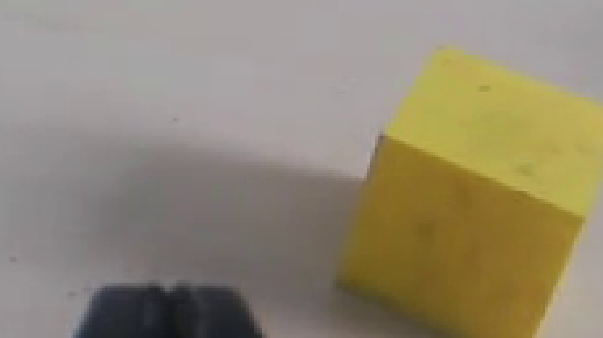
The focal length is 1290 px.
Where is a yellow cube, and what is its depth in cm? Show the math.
Position in the image: (488, 169)
Edges: (421, 318), (528, 79)
Apparent span = √((528 - 421)² + (318 - 79)²) = 262 px
True span ≈ 8.0 cm
Depth = focal length × true span / apparent span = 1290 × 8.0 / 262 = 39.4 cm
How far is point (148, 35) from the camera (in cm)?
50.7
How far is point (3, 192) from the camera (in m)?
0.42
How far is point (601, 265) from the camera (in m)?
0.43
